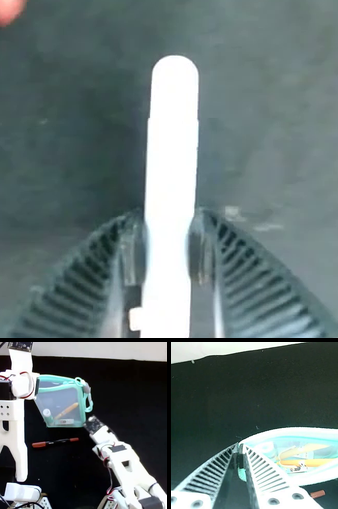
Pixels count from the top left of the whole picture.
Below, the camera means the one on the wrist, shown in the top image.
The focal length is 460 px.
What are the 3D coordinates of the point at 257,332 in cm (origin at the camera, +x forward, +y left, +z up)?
(8.7, -1.7, -3.0)

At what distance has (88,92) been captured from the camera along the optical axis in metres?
0.131

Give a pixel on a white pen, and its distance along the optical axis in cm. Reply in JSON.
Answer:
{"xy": [174, 131], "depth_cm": 12.5}

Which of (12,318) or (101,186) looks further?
(101,186)

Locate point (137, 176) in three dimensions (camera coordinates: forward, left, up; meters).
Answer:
(0.135, 0.009, -0.002)

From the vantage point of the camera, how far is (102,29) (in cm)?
13.0

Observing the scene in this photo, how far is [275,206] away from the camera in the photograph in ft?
0.463

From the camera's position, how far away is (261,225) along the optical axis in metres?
0.141

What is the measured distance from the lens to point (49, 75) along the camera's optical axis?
130 millimetres

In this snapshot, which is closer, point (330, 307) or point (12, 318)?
point (12, 318)

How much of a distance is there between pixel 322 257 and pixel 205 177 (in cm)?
4.6

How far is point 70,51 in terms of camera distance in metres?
0.129

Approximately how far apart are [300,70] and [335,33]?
0.017 metres

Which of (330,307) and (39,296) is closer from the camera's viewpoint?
(39,296)

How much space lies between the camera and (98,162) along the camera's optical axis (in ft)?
0.437

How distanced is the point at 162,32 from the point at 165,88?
0.71 inches

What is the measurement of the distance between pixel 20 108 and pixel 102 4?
0.118 feet

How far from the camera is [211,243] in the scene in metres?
0.115
